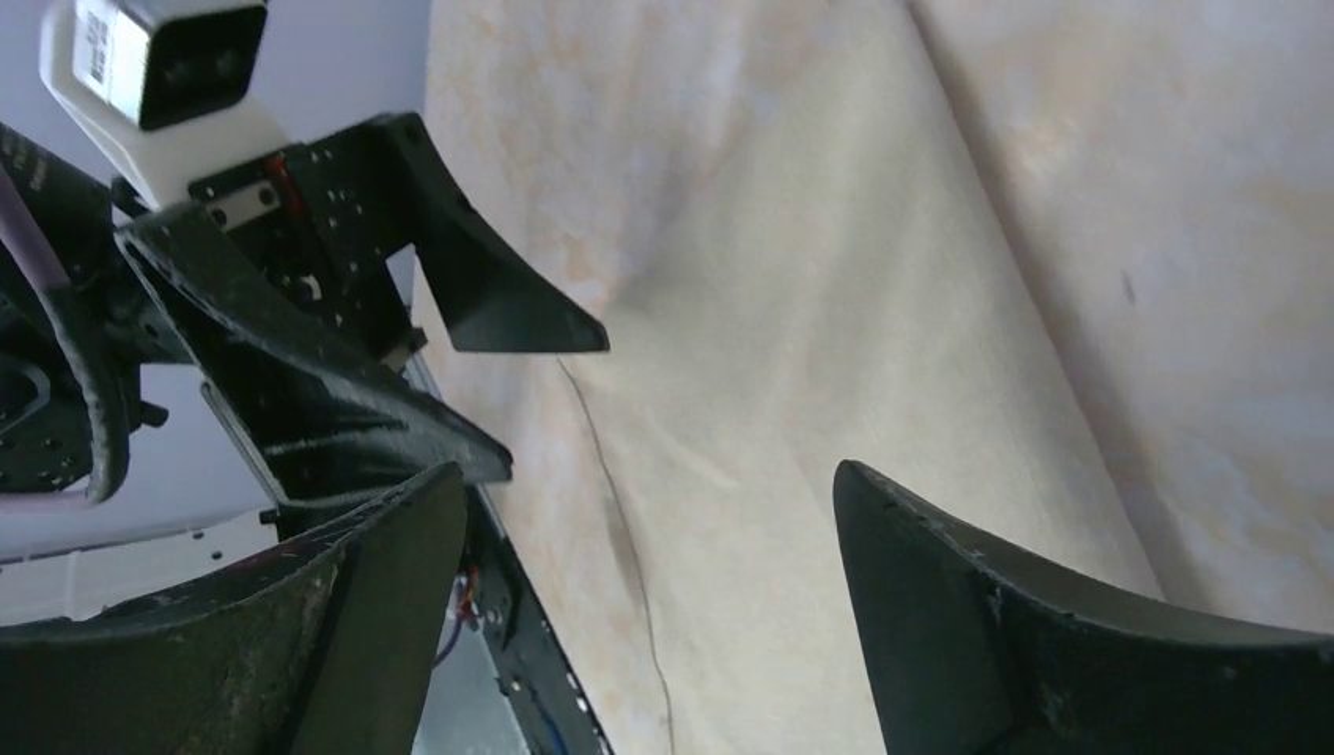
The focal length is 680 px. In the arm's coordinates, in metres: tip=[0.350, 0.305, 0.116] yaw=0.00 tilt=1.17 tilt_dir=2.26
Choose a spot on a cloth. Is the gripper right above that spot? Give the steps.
Cloth: pixel (707, 153)
Going straight down, the gripper lands at: (918, 439)
Offset right in the picture ≈ -0.099 m
Offset up in the picture ≈ 0.103 m
Picture right, in the arm's axes = (cos(yaw), sin(yaw)) = (cos(0.00), sin(0.00)) = (1.000, 0.000)
Picture up, in the arm's axes = (-sin(yaw), cos(yaw)) = (0.000, 1.000)
Move = offset right * picture right + offset up * picture up = -0.099 * (1.000, 0.000) + 0.103 * (0.000, 1.000) = (-0.099, 0.103) m
New position = tip + move = (0.350, 0.305) + (-0.099, 0.103) = (0.251, 0.408) m
Length of the move = sqrt((-0.099)^2 + 0.103^2) = 0.143 m
Lined up (within 0.02 m)? 0.143 >= 0.02, so no
